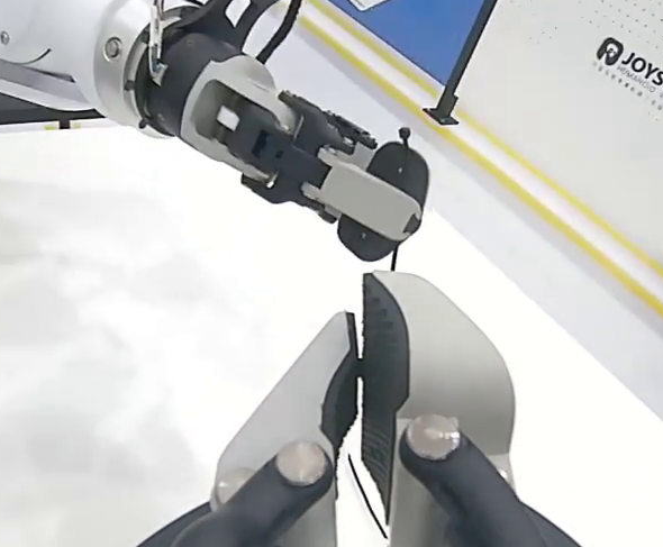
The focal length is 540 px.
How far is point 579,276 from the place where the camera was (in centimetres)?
168.9

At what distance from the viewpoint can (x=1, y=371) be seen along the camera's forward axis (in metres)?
0.346

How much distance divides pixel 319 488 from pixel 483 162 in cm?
185.7

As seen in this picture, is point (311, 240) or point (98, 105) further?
point (311, 240)

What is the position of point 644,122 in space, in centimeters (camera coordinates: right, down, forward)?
(89.7, -43.1, 149.5)

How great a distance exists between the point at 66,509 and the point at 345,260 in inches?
11.64

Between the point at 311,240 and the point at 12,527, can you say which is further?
the point at 311,240

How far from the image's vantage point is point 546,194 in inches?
68.61

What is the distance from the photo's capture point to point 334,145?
24.6cm

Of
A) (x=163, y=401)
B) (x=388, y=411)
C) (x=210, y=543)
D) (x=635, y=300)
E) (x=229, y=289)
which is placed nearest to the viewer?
(x=210, y=543)

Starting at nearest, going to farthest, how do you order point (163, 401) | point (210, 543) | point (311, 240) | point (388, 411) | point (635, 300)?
point (210, 543) < point (388, 411) < point (163, 401) < point (311, 240) < point (635, 300)

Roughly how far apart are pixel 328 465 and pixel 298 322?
1.193 feet

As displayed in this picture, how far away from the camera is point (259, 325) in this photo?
1.413 feet

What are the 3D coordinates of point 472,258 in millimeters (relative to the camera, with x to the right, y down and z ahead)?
(146, -12, 576)

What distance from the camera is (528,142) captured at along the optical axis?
69.06 inches

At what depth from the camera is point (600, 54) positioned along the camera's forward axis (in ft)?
4.995

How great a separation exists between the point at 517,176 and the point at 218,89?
1.676m

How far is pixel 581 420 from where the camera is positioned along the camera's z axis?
1.501 feet

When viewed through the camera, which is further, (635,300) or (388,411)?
(635,300)

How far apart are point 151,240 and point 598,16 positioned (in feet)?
5.102

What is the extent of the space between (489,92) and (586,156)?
15.39 inches

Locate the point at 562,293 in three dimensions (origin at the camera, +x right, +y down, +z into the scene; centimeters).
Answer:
(70.4, 7.3, 163.9)

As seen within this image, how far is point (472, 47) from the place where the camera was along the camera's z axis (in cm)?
176.1
